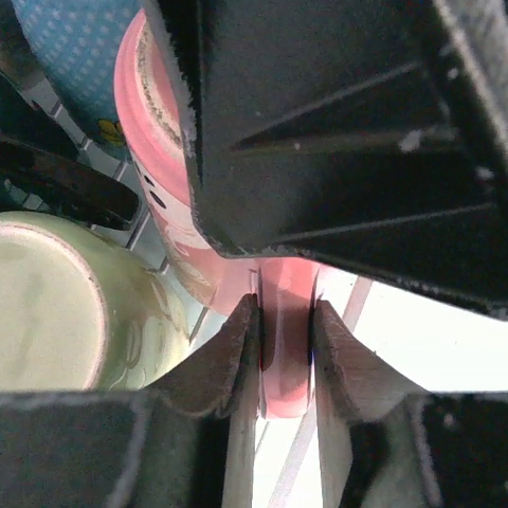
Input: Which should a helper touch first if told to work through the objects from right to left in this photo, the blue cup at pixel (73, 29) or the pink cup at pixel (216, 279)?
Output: the pink cup
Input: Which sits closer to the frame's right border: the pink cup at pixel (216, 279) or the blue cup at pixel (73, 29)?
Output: the pink cup
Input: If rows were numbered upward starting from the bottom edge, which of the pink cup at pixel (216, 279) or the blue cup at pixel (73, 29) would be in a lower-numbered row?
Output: the pink cup
